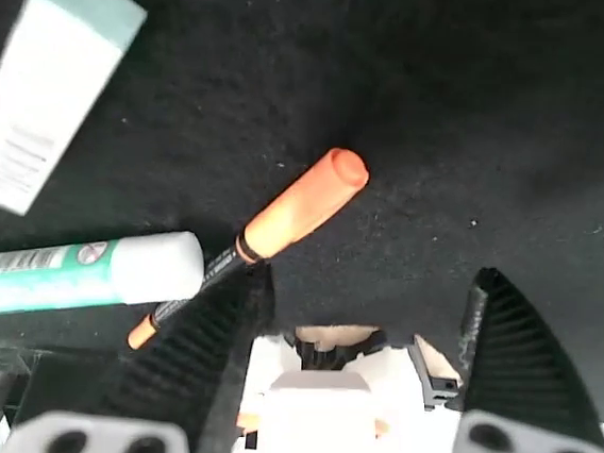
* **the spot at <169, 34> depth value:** 97 millimeters
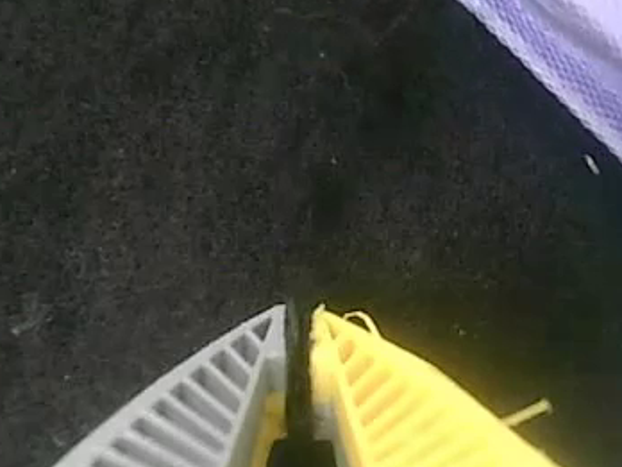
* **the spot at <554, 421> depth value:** 165 millimeters
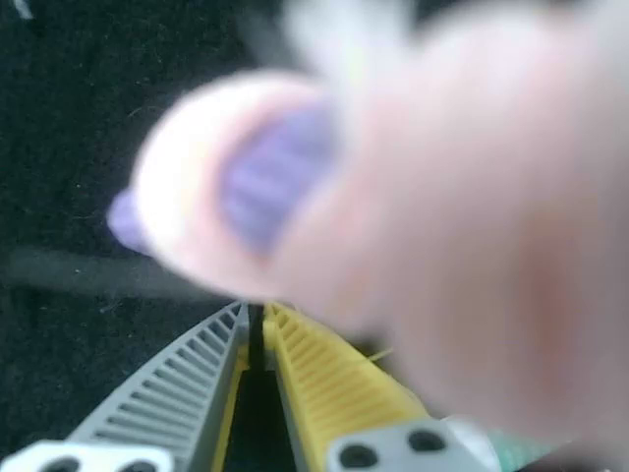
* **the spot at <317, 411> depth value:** 100 millimeters
